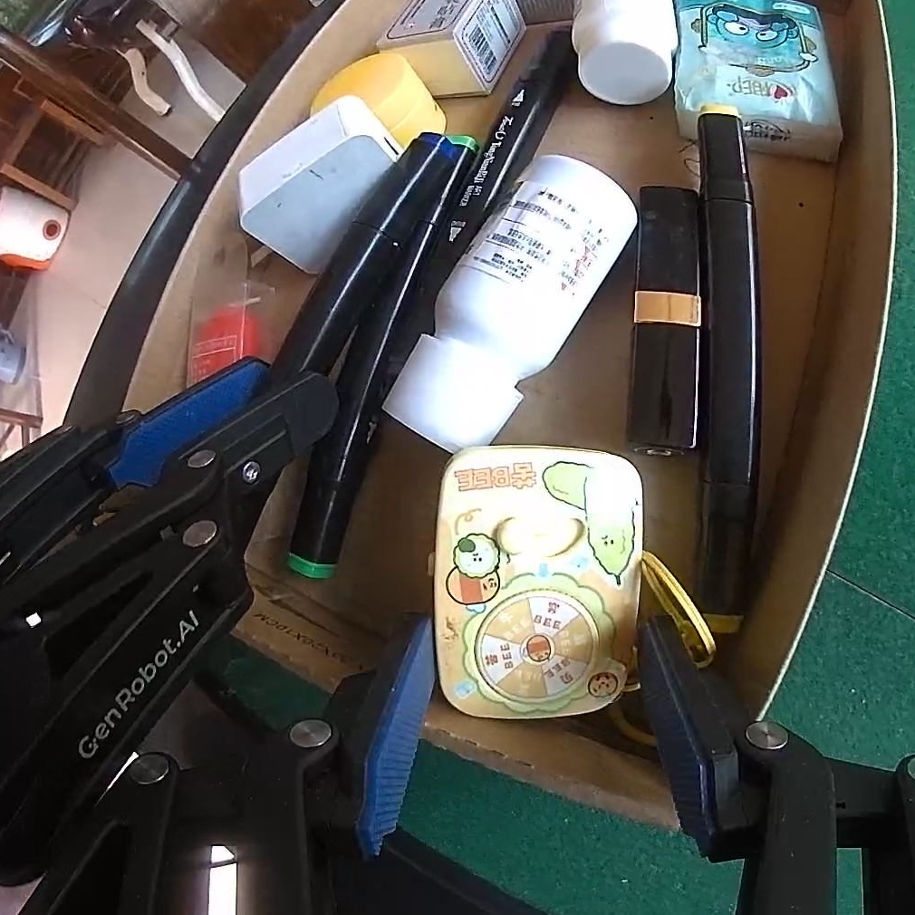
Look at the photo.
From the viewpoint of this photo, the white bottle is 11.7 cm away.
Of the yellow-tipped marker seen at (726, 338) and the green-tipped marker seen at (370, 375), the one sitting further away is the green-tipped marker.
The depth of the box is 11.8 cm.
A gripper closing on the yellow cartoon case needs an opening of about 4.4 cm.
